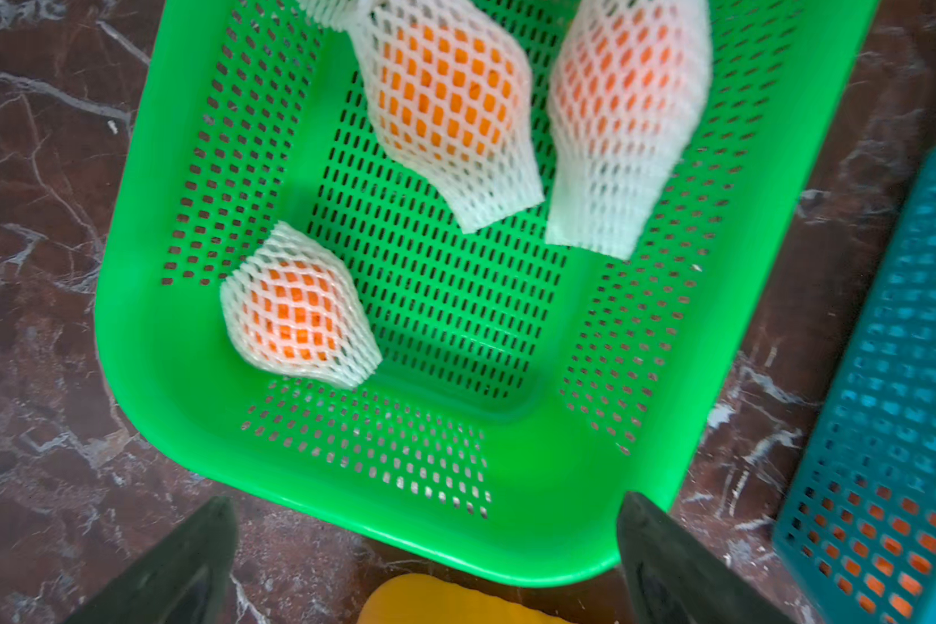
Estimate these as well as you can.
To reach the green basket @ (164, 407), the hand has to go left.
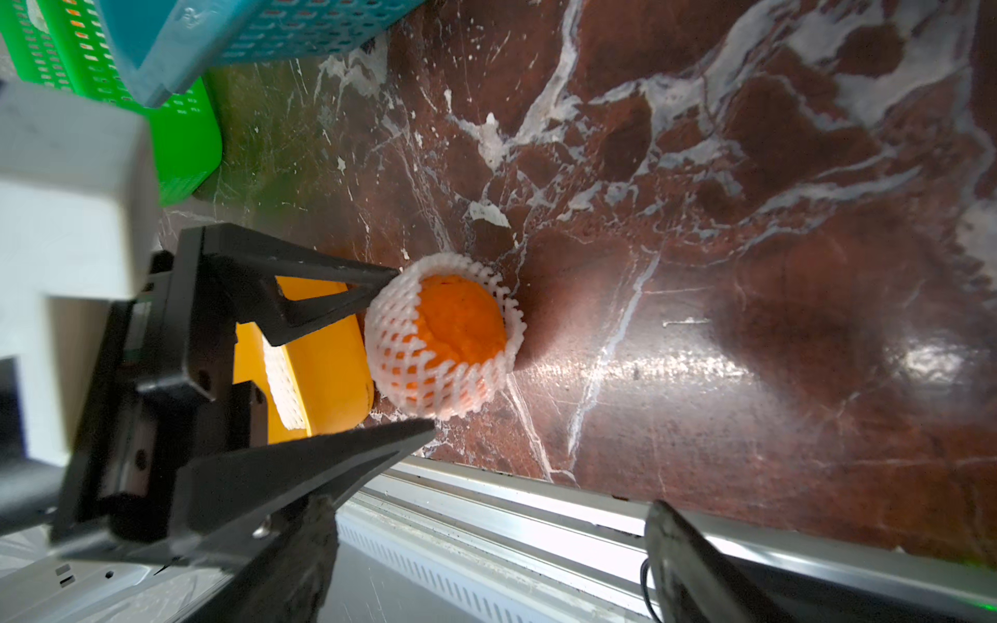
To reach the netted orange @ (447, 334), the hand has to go left.
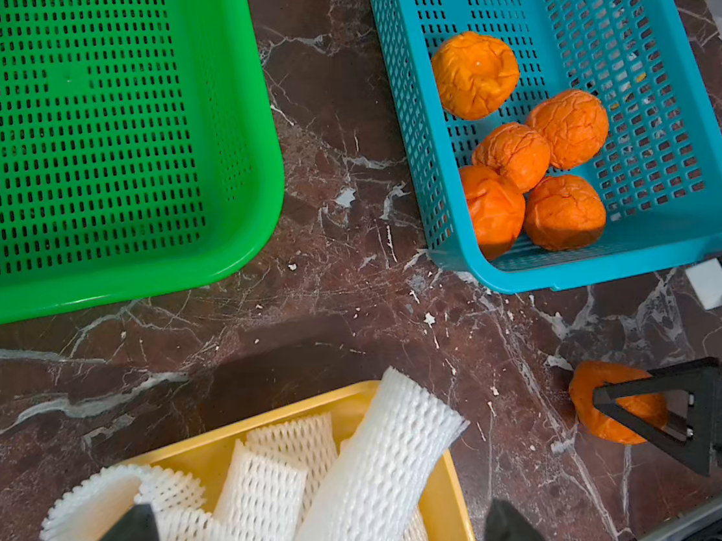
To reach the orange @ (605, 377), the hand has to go right.
